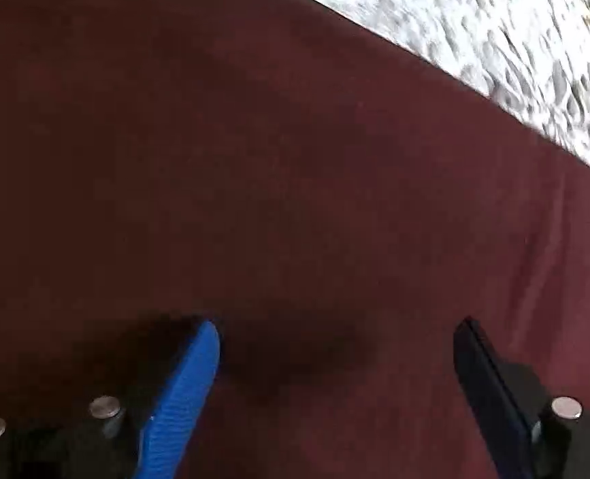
The camera sees the spot at pixel x=157, y=432 at a depth of 7.3 cm.
The camera sees the spot at pixel x=194, y=321 at a depth of 12.2 cm.
The camera sees the spot at pixel x=92, y=388 at a depth of 10.9 cm.
The camera sees the spot at pixel x=21, y=167 at a depth of 11.7 cm.
The camera sees the spot at pixel x=404, y=265 at a depth of 14.5 cm.
The camera sees the spot at pixel x=9, y=16 at a depth of 12.2 cm.
